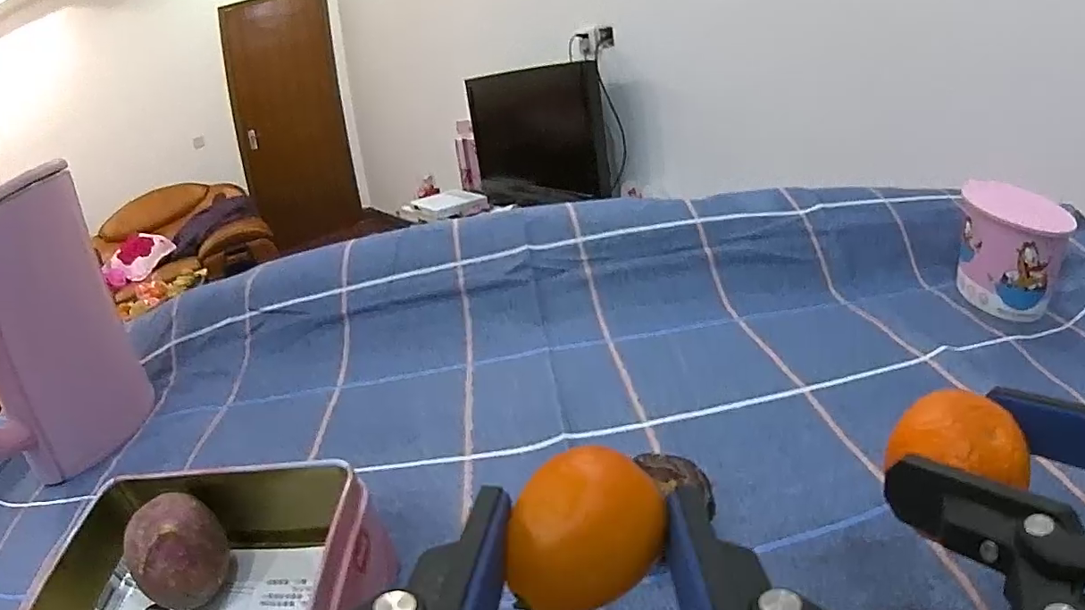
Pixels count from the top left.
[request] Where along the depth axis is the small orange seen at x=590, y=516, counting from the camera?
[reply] 0.11 m
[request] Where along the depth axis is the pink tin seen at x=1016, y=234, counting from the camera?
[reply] 0.29 m
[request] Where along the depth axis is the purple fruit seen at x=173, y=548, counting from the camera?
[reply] 0.16 m
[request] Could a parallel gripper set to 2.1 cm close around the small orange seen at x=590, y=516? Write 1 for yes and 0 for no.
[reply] 0
